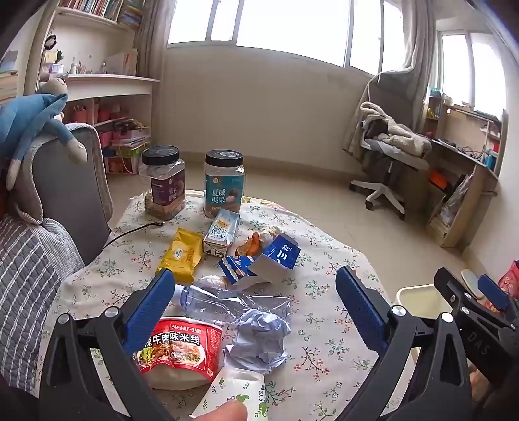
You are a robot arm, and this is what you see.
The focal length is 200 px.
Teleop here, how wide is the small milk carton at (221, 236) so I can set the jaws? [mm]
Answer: 55
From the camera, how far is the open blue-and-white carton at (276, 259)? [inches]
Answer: 12.4
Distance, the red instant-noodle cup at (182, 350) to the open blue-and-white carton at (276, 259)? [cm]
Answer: 19.8
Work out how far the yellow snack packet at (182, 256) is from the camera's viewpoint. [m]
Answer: 0.364
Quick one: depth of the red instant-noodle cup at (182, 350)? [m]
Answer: 0.175
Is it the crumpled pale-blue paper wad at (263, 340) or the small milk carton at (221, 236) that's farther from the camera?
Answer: small milk carton
